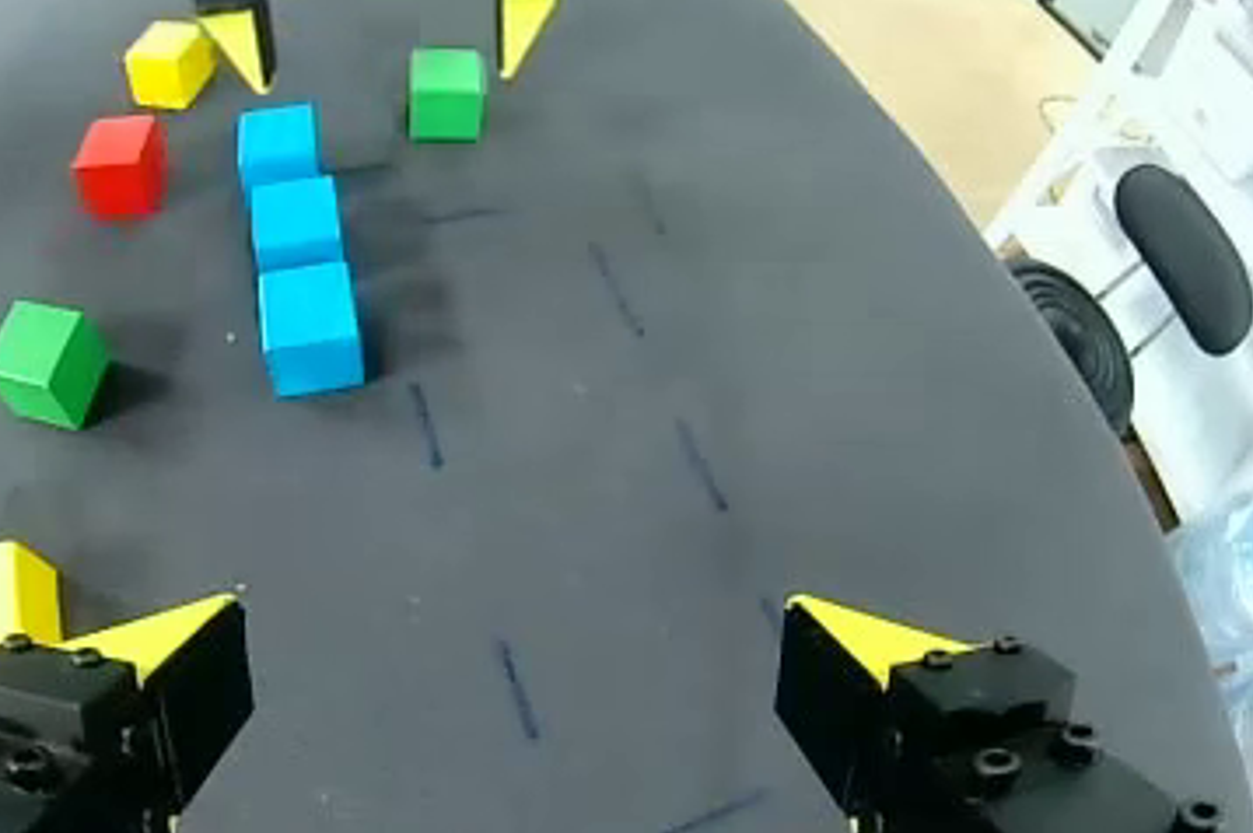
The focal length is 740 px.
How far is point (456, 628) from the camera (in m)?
0.202
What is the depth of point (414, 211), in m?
0.289
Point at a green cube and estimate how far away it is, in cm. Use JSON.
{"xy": [47, 355], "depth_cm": 19.8}
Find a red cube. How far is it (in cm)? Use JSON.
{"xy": [124, 155], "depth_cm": 24.9}
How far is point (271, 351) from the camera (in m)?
0.213
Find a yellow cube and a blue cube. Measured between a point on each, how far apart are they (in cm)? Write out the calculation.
Yellow cube: at (173, 61), depth ≈ 28.5 cm
Blue cube: at (313, 337), depth ≈ 21.6 cm
Gap across the image ≈ 15.9 cm
Depth gap = 28.5 - 21.6 = 6.9 cm
Total distance = sqrt(gap across the image^2 + depth gap^2) = sqrt(15.9^2 + 6.9^2) = 17.3 cm
